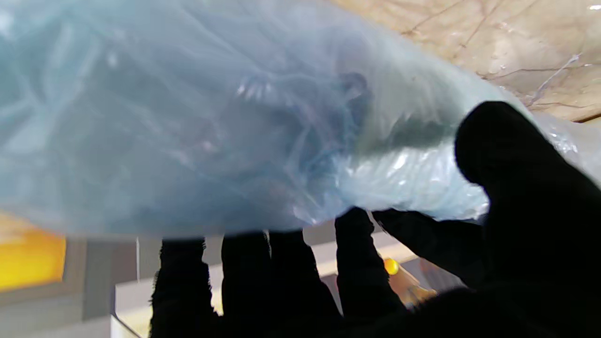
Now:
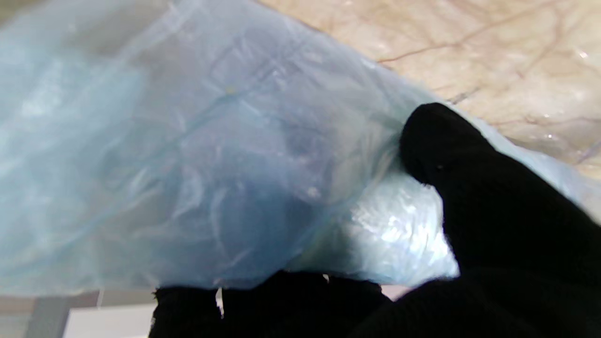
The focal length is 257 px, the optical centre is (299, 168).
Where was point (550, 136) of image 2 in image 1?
[502, 87]
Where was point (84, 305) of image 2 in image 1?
[126, 279]
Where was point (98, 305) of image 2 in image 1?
[138, 278]
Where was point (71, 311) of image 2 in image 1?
[116, 286]
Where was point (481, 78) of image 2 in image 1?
[432, 52]
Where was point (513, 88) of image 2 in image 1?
[460, 56]
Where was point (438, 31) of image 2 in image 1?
[393, 25]
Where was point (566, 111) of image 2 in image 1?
[508, 66]
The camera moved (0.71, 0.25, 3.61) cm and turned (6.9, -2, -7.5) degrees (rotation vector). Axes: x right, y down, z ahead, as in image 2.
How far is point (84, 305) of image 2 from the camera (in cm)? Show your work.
In image 1: (126, 279)
Lens distortion: small
With the camera's turn undone = (126, 279) rotated by (-6.9, 2, 7.5) degrees = (114, 290)
Parallax in x = 114 − 84 = 30 px
Pixels from centre = 114 − 299 = -185 px
Depth = (focal length × move right − pixels from centre × move ahead) ÷ parallax = (257 × 0.71 − (-185) × 3.61) ÷ 30 = (182.47 − (-667.85)) ÷ 30 = 850.32 ÷ 30 = 28.3 cm
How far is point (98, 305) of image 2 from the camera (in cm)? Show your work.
In image 1: (138, 278)
Lens distortion: small
With the camera's turn undone = (138, 278) rotated by (-6.9, 2, 7.5) degrees = (126, 291)
Parallax in x = 126 − 98 = 28 px
Pixels from centre = 126 − 299 = -173 px
Depth = (focal length × move right − pixels from centre × move ahead) ÷ parallax = (257 × 0.71 − (-173) × 3.61) ÷ 28 = (182.47 − (-624.53)) ÷ 28 = 807 ÷ 28 = 28.8 cm
